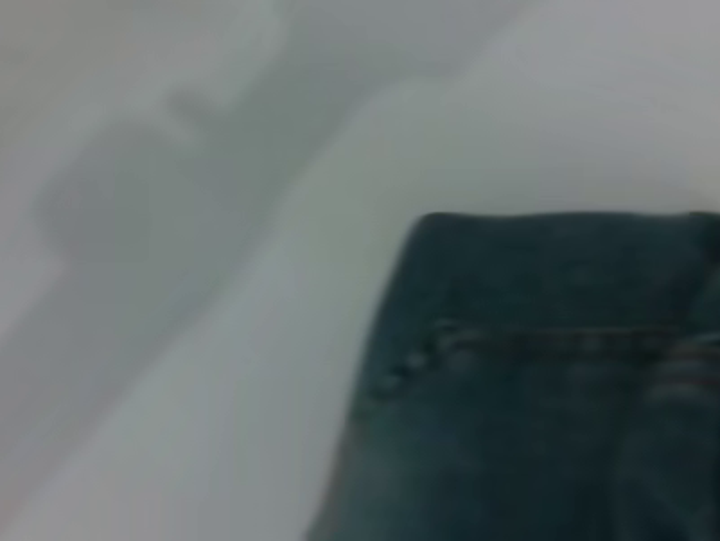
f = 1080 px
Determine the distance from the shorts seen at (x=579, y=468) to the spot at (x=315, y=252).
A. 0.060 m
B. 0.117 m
B.
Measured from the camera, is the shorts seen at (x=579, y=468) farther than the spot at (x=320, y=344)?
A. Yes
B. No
B.
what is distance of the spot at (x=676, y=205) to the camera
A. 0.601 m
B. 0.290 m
B.
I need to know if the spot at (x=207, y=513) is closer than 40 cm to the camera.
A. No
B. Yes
B.
